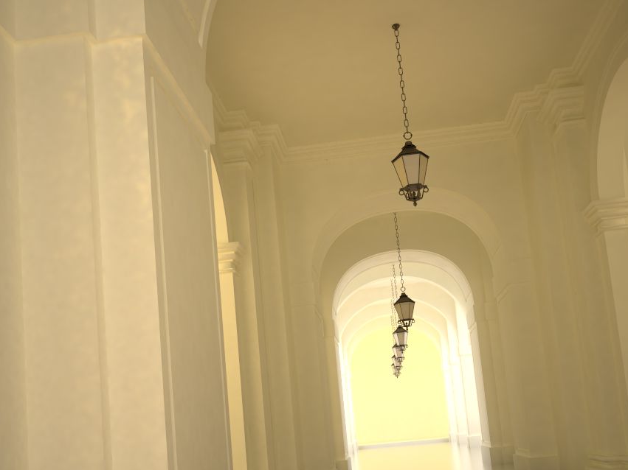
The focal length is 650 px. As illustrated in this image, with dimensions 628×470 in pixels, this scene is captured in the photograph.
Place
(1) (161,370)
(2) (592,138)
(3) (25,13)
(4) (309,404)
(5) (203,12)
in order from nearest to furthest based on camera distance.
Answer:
(1) (161,370), (3) (25,13), (5) (203,12), (2) (592,138), (4) (309,404)

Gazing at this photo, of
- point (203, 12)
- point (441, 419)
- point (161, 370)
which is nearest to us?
point (161, 370)

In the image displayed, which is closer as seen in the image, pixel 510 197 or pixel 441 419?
pixel 510 197

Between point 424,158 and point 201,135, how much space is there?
172 inches

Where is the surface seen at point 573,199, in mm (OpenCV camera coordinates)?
(4065, -547, 10273)

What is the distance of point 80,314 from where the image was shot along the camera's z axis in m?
3.42

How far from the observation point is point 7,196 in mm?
3527

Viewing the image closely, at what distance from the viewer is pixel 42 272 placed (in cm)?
351

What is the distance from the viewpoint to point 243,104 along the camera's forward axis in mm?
11080

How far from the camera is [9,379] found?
3218 millimetres

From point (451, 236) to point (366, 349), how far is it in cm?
2236

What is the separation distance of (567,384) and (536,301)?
6.11ft

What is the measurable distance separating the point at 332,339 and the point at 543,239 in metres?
6.88

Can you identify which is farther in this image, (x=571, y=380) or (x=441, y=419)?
(x=441, y=419)

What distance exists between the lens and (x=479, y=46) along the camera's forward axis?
394 inches

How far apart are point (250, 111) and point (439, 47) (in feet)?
10.6

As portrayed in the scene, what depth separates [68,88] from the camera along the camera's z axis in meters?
3.79

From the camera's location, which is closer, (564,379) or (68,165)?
(68,165)

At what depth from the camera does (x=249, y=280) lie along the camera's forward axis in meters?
10.5

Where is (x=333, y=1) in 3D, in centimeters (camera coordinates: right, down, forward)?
(26, -289, 880)

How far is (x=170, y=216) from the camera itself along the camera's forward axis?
395 cm

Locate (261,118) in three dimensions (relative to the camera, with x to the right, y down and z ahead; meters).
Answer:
(-0.89, -1.94, 11.55)

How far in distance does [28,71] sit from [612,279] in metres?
8.37
